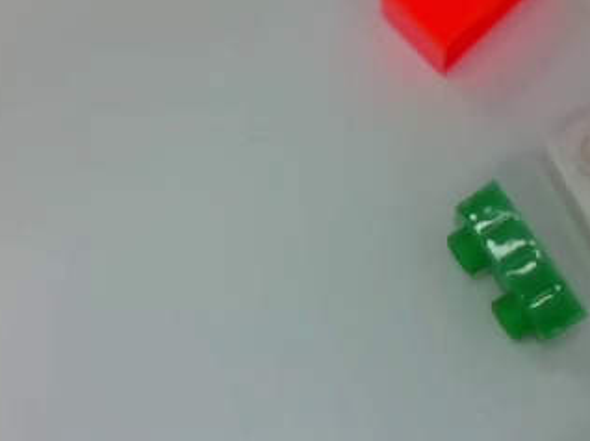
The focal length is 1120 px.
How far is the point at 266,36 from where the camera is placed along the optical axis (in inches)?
9.56

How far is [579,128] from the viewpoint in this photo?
0.226 meters

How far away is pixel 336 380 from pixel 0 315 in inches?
2.79

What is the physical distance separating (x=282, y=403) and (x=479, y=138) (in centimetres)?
6.8

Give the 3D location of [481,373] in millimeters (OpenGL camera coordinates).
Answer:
(38, -31, -224)

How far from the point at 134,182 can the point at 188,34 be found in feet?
0.112

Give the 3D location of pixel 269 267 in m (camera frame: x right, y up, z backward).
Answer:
(-0.005, -0.010, -0.232)

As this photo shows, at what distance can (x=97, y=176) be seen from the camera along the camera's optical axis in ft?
0.787

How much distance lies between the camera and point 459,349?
0.739ft

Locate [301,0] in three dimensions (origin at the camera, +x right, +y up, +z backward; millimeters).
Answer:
(1, 47, -244)

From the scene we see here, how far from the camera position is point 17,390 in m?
0.232

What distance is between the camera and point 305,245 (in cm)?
23.3

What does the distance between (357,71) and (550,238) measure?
5.4 cm

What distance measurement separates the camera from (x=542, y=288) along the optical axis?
0.213m

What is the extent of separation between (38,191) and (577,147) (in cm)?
11.2

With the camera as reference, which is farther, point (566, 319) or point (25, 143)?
point (25, 143)

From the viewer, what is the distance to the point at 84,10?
24.8 centimetres

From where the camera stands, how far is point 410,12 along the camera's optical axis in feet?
0.745

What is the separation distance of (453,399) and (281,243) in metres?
0.048
